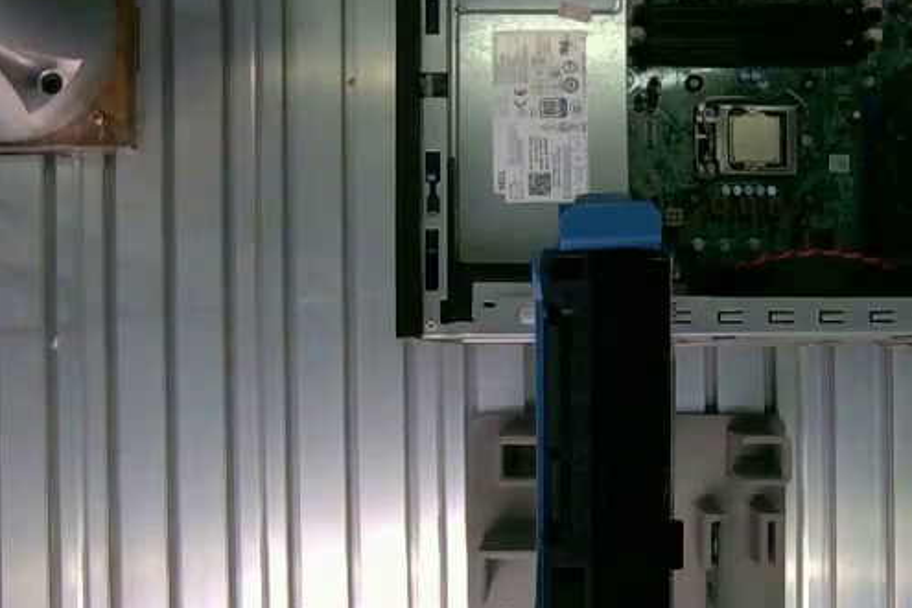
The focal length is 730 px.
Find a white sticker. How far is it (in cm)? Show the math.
Location: (540, 69)
Endpoints: (541, 32), (541, 201)
Span in the image = 201 - 32 = 169 px
Real span: about 7.6 cm
Distance from the camera = focal length * real span / span in the image = 730 * 7.6 / 169 = 32.8 cm
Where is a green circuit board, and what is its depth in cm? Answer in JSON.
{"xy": [855, 194], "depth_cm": 46.7}
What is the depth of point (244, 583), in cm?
48.3
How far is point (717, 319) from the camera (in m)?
0.310
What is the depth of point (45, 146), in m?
0.468
